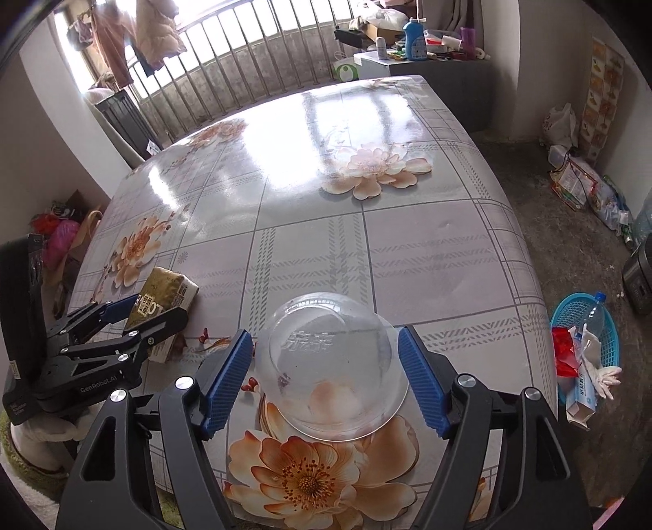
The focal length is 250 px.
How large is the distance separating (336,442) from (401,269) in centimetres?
12.0

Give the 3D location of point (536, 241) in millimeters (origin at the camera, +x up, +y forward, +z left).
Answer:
(94, 627, -730)

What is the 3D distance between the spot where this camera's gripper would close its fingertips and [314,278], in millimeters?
62

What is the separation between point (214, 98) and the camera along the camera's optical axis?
1.777 meters

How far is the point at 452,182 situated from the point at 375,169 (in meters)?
0.077

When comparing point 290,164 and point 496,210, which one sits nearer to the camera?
point 496,210

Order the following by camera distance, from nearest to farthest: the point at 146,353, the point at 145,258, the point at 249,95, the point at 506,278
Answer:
1. the point at 146,353
2. the point at 506,278
3. the point at 145,258
4. the point at 249,95

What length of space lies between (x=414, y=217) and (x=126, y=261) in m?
0.353

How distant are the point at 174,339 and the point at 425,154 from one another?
0.299 metres

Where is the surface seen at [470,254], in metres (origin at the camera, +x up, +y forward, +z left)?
(0.011, 0.162, -0.107)

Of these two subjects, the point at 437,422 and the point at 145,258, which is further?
the point at 145,258

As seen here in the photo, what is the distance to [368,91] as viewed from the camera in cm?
34.1

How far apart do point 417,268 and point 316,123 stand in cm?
26.7

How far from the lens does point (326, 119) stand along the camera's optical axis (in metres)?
0.315

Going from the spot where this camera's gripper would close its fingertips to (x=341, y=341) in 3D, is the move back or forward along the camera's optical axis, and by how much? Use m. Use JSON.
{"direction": "back", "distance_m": 0.029}

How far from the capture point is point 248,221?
0.765 feet

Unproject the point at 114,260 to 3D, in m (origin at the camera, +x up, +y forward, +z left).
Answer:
(0.013, 0.280, 0.314)

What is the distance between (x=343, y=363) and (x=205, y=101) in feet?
8.481

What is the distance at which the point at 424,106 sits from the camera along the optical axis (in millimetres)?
294

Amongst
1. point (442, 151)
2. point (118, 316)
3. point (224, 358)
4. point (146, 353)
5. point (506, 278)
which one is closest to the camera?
point (224, 358)

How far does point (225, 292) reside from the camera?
0.195 metres

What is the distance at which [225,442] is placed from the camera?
0.128 m

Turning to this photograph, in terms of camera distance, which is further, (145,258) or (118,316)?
(145,258)

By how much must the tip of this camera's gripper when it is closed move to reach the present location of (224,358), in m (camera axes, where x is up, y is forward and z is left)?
(0.003, -0.044, 0.039)

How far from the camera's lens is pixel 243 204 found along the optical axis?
0.251 metres

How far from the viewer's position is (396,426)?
0.379 feet

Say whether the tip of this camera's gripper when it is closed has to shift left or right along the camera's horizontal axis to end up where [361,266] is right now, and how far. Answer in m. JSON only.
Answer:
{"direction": "right", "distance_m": 0.026}
